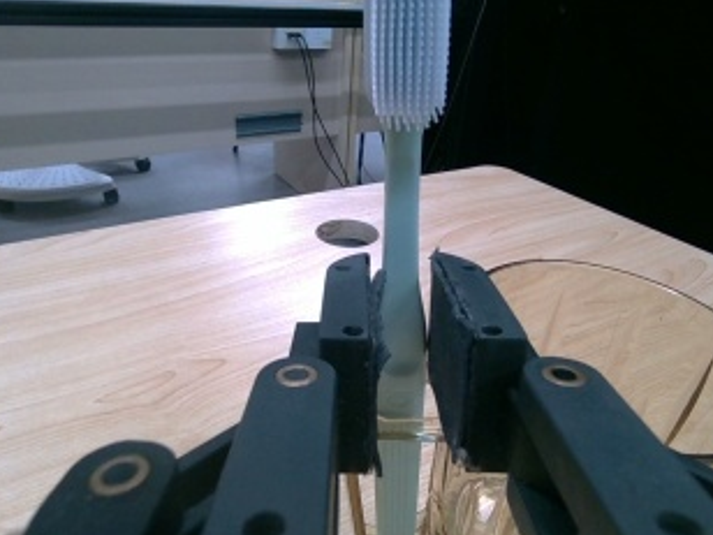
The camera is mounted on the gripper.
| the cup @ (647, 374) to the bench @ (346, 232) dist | 266 mm |
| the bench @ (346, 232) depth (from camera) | 397 mm |
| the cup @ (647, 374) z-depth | 158 mm |
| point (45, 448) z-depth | 205 mm |
